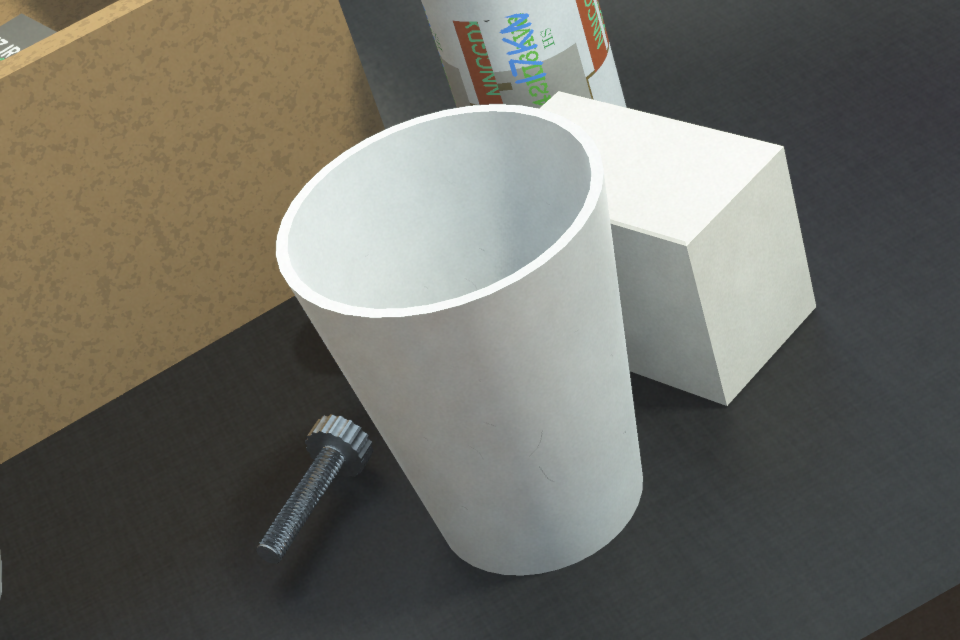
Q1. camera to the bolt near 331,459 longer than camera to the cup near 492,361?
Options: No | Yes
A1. Yes

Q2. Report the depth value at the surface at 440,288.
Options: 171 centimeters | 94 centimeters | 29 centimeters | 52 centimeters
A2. 52 centimeters

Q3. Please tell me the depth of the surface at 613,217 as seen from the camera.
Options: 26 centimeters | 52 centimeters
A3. 52 centimeters

